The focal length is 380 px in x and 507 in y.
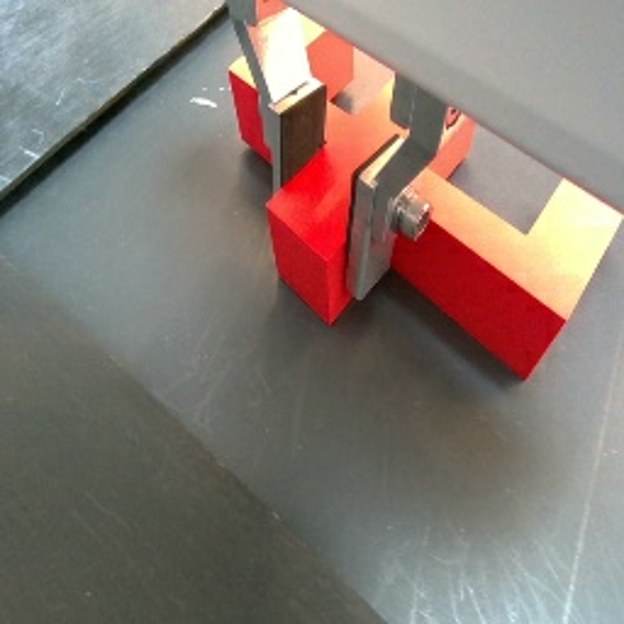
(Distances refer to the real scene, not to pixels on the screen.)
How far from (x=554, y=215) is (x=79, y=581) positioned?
5.84 inches

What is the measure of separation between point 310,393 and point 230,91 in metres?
0.158

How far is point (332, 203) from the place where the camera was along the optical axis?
5.19 inches

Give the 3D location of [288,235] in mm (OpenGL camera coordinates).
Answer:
(-6, 21, -133)

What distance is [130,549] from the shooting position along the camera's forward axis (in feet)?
0.263

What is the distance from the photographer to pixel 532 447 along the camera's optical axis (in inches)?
4.79

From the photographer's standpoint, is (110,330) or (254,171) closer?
(110,330)

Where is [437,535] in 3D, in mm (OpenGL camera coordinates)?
(39, -49, -112)

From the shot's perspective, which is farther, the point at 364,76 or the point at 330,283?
the point at 364,76

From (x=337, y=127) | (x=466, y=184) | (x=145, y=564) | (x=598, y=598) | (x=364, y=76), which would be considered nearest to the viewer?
(x=145, y=564)

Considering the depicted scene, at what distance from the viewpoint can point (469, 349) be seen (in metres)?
0.139

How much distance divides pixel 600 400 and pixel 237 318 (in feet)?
0.428

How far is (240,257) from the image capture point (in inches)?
6.57

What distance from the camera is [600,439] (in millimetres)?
121

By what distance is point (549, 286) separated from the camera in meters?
0.112

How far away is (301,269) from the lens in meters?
0.140

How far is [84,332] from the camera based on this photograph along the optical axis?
0.155 meters

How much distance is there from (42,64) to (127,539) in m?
0.206

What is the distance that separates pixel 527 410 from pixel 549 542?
0.031 metres

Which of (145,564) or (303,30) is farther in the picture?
(303,30)

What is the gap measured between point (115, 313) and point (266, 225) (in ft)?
0.230

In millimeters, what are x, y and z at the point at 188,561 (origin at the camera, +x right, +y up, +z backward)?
(-26, -41, -84)

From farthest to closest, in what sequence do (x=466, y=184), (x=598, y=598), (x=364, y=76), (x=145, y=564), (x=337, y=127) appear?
(x=364, y=76) → (x=466, y=184) → (x=337, y=127) → (x=598, y=598) → (x=145, y=564)
